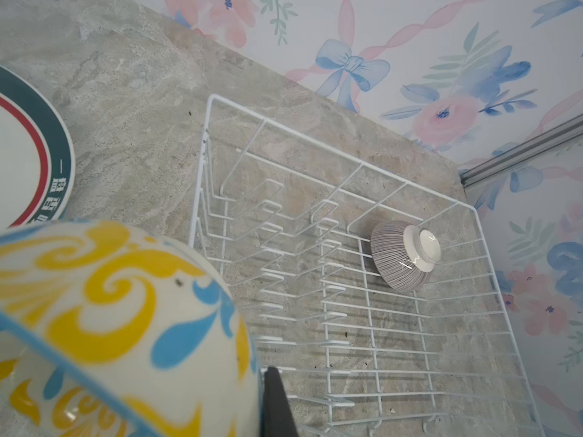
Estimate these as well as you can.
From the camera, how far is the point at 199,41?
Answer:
~0.436 m.
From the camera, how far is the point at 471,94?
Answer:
~0.618 m.
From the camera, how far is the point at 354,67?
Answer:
~0.536 m.
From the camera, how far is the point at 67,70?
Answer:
~0.295 m.
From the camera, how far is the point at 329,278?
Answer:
~0.415 m.
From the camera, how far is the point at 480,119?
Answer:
~0.678 m.
